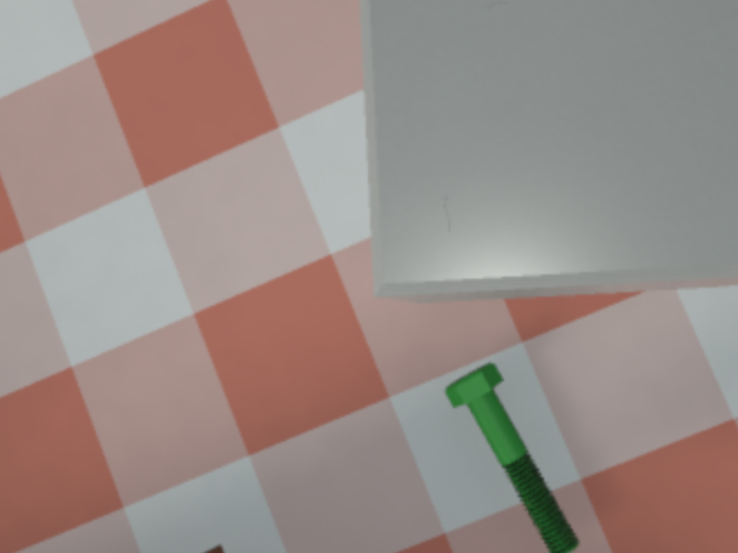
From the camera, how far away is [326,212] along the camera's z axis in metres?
0.14

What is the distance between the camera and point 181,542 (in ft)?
0.48

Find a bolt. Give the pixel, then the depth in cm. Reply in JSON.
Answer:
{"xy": [513, 456], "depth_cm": 12.8}

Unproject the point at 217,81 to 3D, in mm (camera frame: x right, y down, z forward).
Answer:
(-31, -40, 150)

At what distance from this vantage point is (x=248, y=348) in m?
0.15

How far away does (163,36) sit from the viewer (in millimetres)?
152

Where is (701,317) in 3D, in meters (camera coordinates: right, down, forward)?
(0.062, 0.008, 0.130)

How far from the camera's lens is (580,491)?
5.23 inches

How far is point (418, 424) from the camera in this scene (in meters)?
0.14

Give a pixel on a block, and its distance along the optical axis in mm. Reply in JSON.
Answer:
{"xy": [603, 72], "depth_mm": 81}

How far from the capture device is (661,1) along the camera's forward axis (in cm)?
8.1

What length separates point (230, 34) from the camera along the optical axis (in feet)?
0.49
